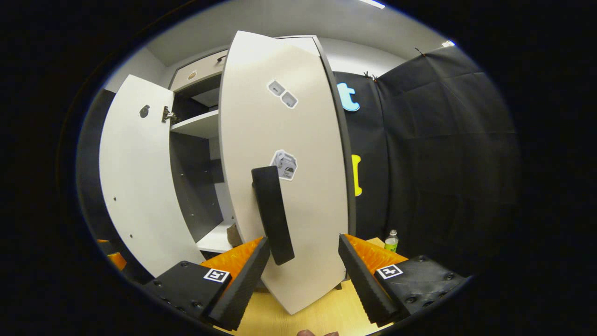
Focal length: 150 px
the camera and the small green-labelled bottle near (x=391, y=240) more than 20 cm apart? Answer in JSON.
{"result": true}
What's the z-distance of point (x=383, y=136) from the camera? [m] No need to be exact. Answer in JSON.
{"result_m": 1.06}
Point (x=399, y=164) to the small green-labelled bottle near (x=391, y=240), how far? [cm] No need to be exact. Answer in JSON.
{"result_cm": 70}
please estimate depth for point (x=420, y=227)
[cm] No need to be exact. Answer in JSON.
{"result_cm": 73}
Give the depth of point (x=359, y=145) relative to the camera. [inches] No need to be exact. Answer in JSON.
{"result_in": 41}
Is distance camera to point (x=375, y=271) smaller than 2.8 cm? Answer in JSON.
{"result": false}
